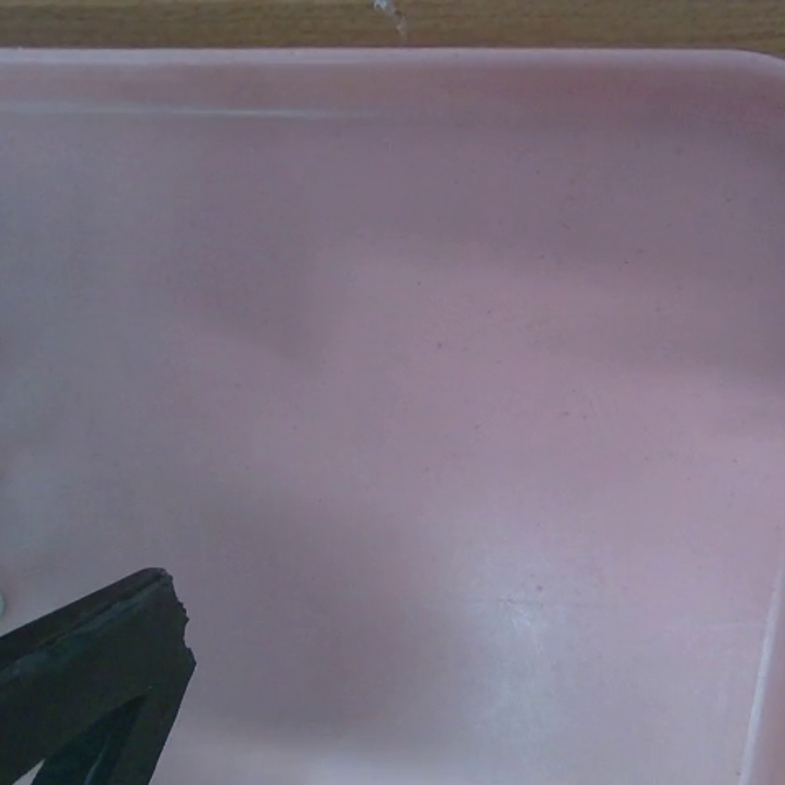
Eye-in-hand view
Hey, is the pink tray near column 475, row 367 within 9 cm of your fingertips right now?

Yep

